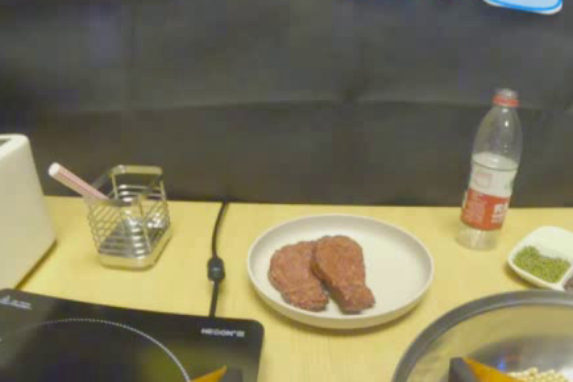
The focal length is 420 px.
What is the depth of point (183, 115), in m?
0.613
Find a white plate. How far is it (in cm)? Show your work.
Location: (393, 252)
Opposite edges: (249, 271), (432, 271)
Span in the image = 432 − 249 = 183 px
True span ≈ 22.1 cm
Depth = focal length × true span / span in the image = 420 × 22.1 / 183 = 50.7 cm
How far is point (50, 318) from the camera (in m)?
0.313
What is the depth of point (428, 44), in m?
0.597
